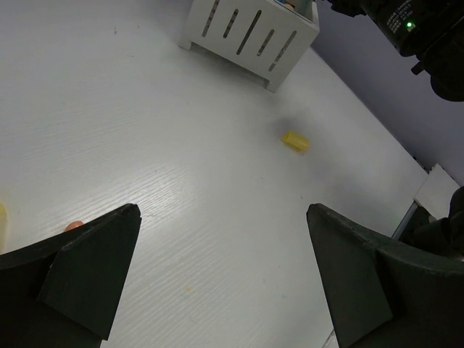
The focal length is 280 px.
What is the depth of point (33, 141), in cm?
28.3
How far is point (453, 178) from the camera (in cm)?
66.0
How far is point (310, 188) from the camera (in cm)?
42.7
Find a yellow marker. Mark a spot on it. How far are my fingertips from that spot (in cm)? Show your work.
Where the fingertips would meet: pixel (222, 209), depth ≈ 14.9 cm
Yellow marker: pixel (292, 138), depth ≈ 44.6 cm
Forward = object depth − fingertip depth = 44.6 − 14.9 = 29.7 cm
Right of the fingertips ≈ 9.8 cm
Down from the fingertips ≈ -7.9 cm
Distance = √(forward² + right² + down²) = √(29.7² + 9.8² + (-7.9)²) = 32.3 cm
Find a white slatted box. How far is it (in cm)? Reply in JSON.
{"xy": [263, 36], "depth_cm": 44.0}
